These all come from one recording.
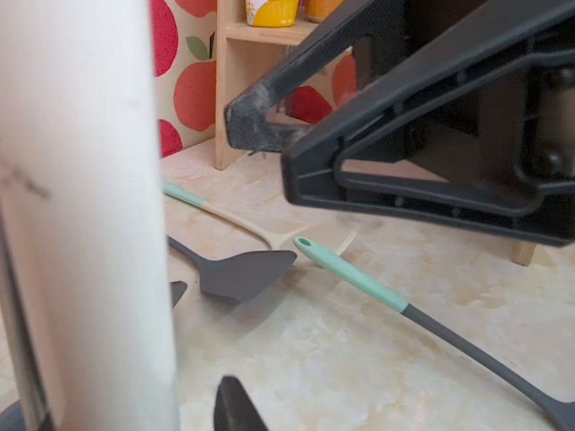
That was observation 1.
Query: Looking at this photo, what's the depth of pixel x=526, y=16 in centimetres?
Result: 11.5 centimetres
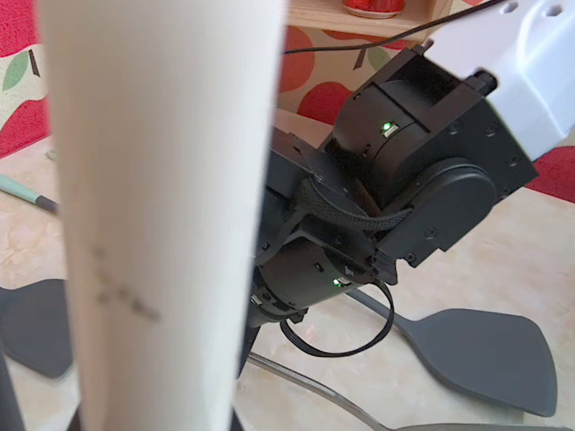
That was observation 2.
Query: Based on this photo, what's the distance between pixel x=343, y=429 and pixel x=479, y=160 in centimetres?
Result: 24.7 centimetres
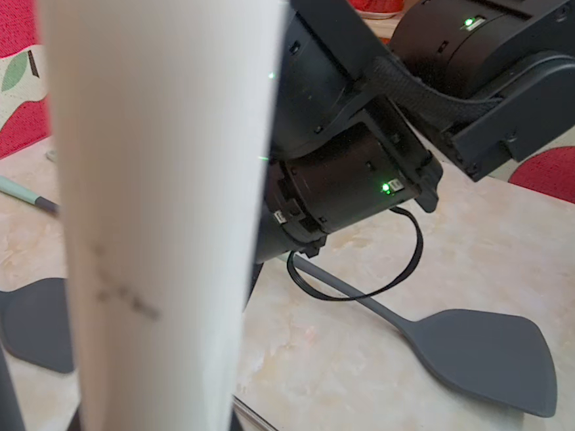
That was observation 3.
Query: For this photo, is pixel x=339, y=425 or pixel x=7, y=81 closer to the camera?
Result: pixel x=339, y=425
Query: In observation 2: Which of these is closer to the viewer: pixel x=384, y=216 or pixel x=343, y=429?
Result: pixel x=384, y=216
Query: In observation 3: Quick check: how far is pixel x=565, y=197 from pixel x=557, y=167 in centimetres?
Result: 4.5 centimetres
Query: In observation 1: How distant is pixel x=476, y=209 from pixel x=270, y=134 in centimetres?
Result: 5.7 centimetres
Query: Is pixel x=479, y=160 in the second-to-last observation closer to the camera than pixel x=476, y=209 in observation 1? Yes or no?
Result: no
